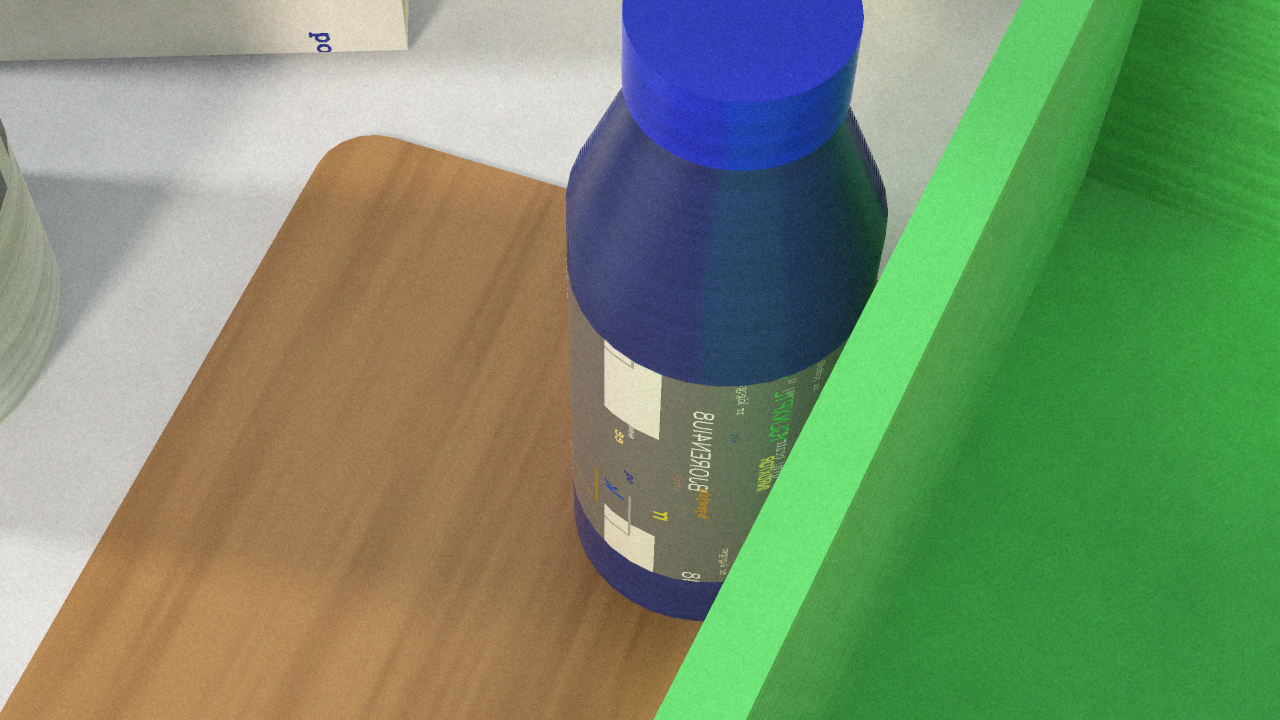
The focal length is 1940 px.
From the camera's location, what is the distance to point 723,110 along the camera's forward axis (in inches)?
9.21

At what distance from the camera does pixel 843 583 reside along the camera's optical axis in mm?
239

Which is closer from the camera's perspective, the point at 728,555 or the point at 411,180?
the point at 728,555

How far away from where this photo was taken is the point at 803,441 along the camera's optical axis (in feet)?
0.704

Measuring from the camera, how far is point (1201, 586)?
0.336 meters

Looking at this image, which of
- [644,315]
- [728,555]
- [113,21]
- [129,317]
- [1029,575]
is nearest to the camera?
[644,315]

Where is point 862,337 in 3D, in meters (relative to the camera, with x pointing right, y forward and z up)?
(0.025, 0.222, 0.003)

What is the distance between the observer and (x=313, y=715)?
1.062ft

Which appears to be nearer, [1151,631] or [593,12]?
[1151,631]

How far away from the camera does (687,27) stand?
0.239 m

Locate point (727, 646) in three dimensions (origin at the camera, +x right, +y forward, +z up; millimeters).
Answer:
(9, 201, -30)

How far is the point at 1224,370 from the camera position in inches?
14.19

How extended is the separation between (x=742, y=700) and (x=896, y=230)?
19.8 cm

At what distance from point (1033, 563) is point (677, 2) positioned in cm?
14.1

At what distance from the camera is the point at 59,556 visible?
0.340 meters

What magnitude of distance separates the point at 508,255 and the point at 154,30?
90 mm

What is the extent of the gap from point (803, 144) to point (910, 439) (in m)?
0.040
